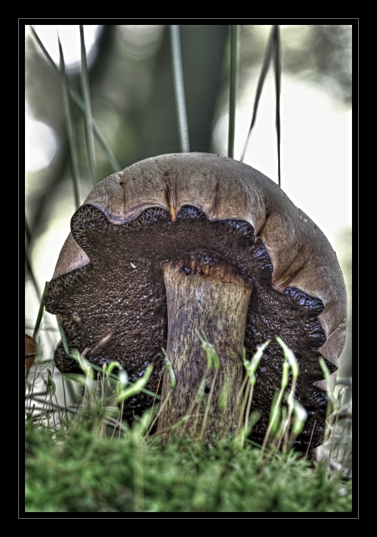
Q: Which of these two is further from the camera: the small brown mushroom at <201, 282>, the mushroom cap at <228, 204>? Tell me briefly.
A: The small brown mushroom, by depth.
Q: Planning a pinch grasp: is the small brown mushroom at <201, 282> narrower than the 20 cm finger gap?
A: yes
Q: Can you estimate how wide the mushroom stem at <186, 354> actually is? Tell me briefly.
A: Best guess: 2.3 cm.
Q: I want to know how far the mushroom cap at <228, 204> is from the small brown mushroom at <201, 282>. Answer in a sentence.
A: The distance is about 3.6 cm.
